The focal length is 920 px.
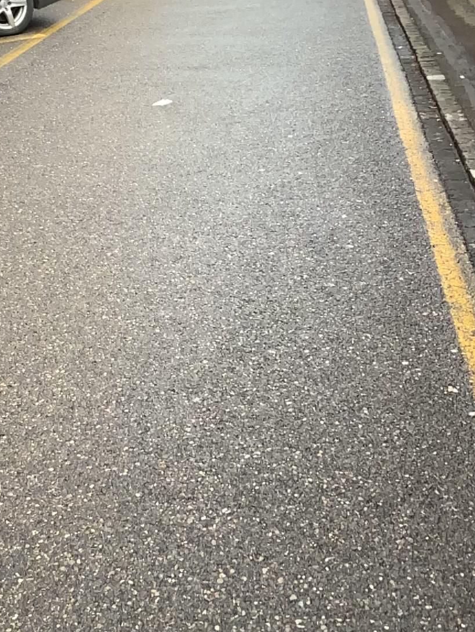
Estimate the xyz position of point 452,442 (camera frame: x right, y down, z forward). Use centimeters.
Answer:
(60, 36, 262)

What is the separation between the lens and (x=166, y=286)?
363 cm

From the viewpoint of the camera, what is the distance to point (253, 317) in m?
3.37

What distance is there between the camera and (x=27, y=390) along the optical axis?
2919 millimetres

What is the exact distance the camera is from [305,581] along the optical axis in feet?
7.01

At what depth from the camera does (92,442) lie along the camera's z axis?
2.66 metres

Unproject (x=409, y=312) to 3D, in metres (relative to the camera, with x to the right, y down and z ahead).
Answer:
(0.62, -0.01, 3.37)

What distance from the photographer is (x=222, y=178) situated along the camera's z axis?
4.79 metres

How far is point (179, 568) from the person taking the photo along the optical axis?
2.18 m

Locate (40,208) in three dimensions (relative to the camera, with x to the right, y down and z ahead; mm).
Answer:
(-956, -520, 4440)

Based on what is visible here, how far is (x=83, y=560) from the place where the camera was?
7.26 ft

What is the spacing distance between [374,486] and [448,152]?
2957 millimetres

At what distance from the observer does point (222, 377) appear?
2981 millimetres
